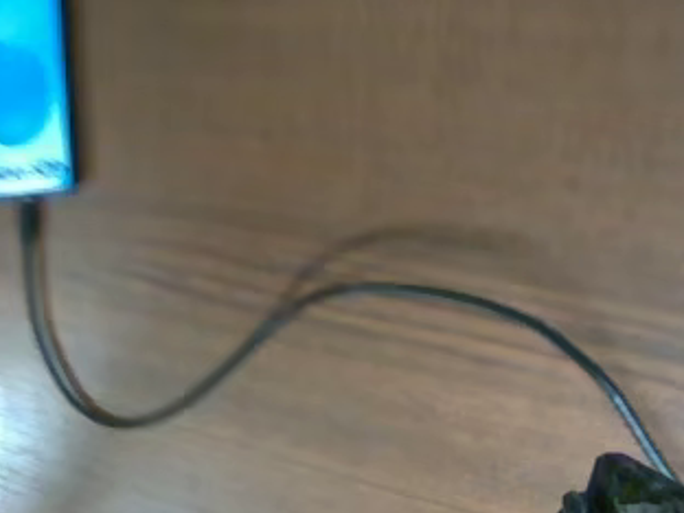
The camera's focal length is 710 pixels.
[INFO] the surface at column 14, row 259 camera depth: 0.39 m
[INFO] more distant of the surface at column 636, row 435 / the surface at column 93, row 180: the surface at column 93, row 180
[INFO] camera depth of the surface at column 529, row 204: 0.30 m
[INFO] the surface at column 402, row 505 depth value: 0.33 m
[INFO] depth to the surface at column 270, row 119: 0.34 m
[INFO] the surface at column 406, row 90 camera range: 0.31 m
